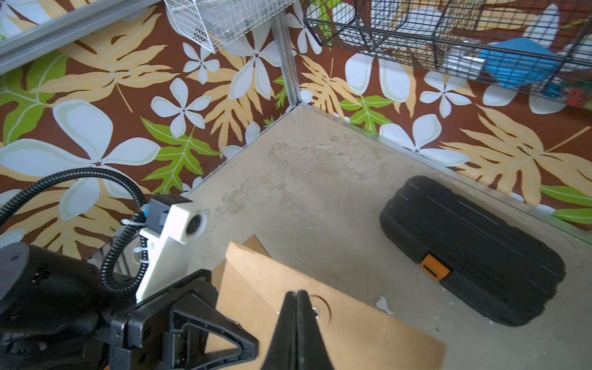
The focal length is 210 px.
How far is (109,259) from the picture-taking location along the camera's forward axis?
19.2 cm

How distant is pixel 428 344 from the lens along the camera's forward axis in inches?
5.36

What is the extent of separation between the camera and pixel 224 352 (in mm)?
184

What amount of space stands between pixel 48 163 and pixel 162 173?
22.3cm

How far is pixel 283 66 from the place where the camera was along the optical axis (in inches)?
28.97

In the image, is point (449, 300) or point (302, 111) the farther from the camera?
point (302, 111)

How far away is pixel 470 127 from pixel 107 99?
0.79m

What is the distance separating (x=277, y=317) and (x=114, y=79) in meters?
0.56

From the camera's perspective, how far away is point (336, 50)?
0.57 metres

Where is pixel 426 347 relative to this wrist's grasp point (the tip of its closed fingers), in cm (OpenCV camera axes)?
(8.6, 5.0, 4.1)

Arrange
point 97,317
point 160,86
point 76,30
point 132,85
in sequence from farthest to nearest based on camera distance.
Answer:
1. point 160,86
2. point 132,85
3. point 76,30
4. point 97,317

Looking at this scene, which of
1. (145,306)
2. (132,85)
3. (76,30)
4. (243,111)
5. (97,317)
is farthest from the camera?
(243,111)

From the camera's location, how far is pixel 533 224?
1.401ft

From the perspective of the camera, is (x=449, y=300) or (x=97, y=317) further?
(x=449, y=300)

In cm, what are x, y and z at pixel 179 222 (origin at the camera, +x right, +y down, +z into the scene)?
(-10.2, 3.1, 18.4)

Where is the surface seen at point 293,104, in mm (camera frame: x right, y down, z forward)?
(-6, -298, 835)

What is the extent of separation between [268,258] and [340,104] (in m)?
0.63

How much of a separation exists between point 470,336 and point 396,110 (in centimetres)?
46.6

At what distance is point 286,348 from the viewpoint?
0.06 meters

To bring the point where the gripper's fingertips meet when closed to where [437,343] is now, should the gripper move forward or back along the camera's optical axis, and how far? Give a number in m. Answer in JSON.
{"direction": "forward", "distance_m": 0.040}

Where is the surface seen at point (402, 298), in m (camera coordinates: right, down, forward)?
(0.201, 0.199, 0.389)

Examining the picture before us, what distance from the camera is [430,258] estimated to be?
0.36m

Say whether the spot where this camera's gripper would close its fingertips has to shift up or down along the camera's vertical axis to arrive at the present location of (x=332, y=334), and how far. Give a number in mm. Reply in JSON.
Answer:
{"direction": "down", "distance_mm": 54}

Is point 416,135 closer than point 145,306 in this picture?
No

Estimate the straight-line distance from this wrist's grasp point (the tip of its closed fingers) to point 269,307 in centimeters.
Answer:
9.4

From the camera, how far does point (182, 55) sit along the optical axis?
0.52 m

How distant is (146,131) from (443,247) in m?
0.71
